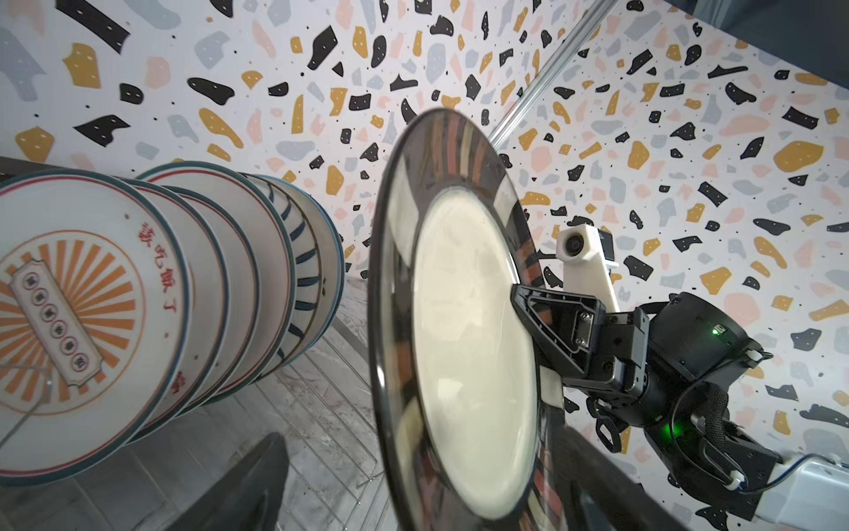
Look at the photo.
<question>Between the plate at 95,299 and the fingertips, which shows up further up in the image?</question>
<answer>the plate at 95,299</answer>
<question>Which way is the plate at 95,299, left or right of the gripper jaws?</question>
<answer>left</answer>
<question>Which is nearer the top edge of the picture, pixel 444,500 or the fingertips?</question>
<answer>the fingertips</answer>
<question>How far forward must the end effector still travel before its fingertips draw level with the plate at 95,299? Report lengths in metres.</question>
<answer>0.113 m</answer>
